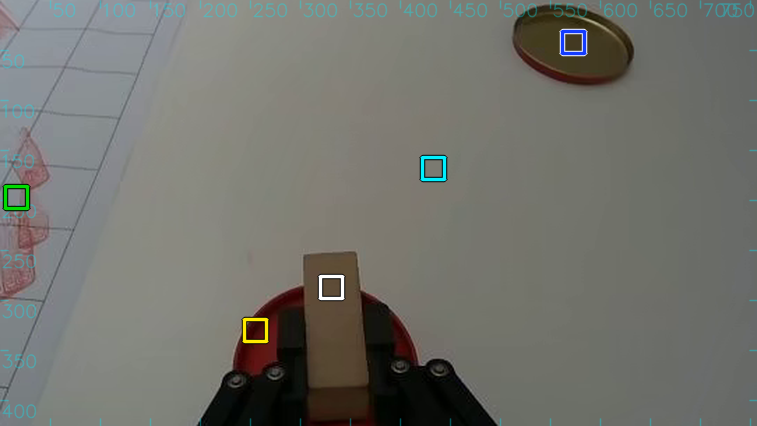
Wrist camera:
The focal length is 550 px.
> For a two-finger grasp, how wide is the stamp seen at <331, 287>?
1.7 cm.
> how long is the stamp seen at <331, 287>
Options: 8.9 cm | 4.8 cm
4.8 cm
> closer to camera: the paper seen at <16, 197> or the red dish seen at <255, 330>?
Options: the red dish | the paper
the red dish
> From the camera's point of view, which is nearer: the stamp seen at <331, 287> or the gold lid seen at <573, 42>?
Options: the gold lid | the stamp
the stamp
